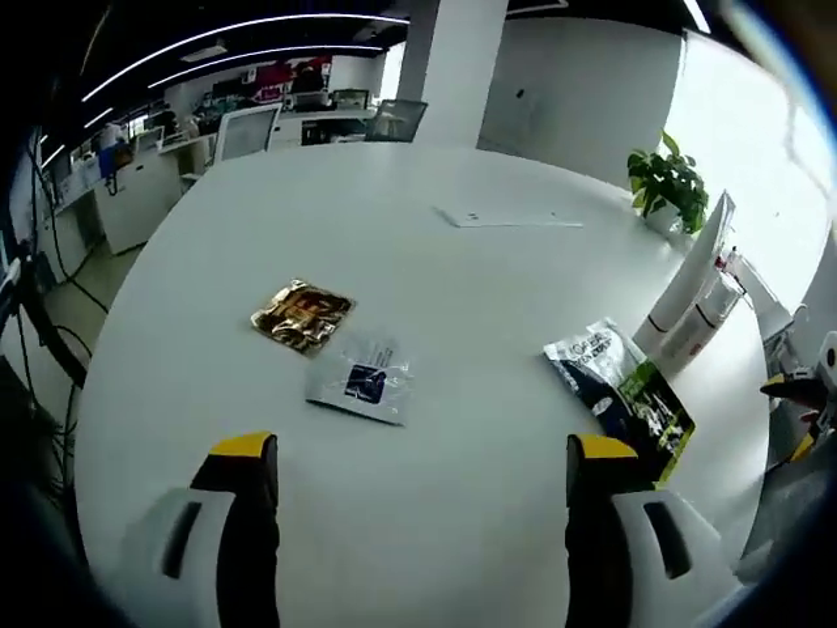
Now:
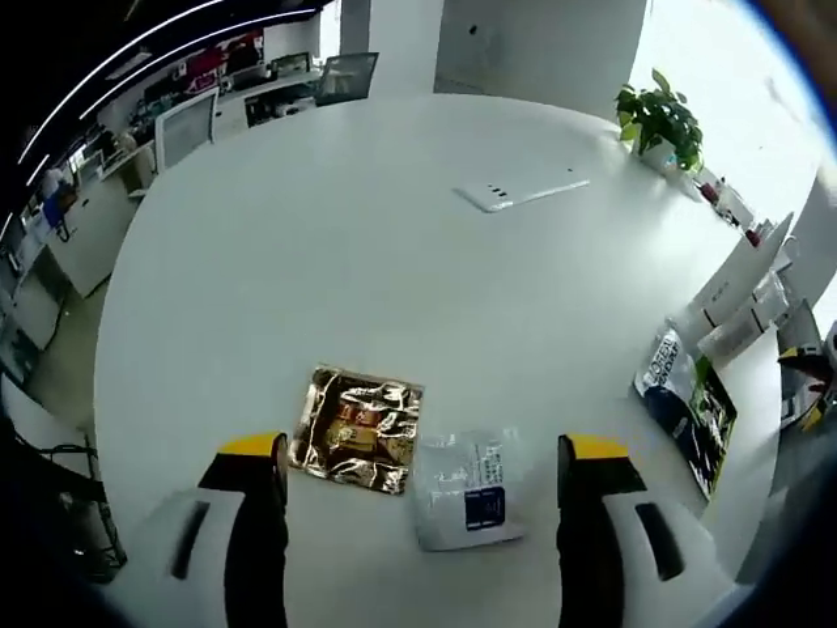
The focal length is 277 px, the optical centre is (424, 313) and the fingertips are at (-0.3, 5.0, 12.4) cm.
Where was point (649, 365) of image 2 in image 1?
[570, 345]
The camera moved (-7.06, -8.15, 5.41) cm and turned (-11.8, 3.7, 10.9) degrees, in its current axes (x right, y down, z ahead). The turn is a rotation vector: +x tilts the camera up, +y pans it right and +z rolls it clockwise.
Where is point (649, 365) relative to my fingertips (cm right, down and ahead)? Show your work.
In image 1: (570, 345)
Lens distortion: too large to triangulate
Depth ≈ 16.3 cm
Right of the camera ≈ 17.9 cm
Down from the camera ≈ 4.2 cm
Offset = (right, down, depth) - fingertips = (17.9, 4.2, 16.3) - (-0.3, 5.0, 12.4) = (18.2, -0.8, 3.9) cm
Between the fingers? no
